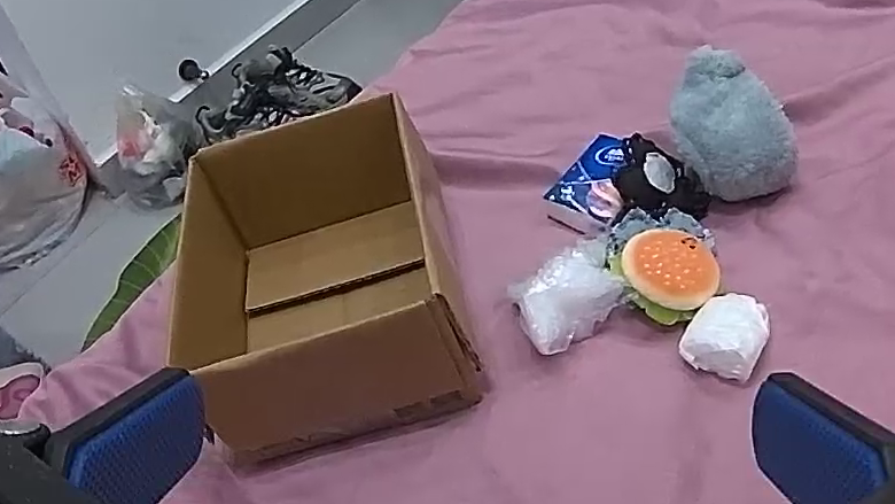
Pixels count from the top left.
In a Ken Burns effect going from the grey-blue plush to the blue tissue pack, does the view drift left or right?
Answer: Left
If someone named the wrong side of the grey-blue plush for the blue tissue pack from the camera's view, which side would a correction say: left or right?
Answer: Left
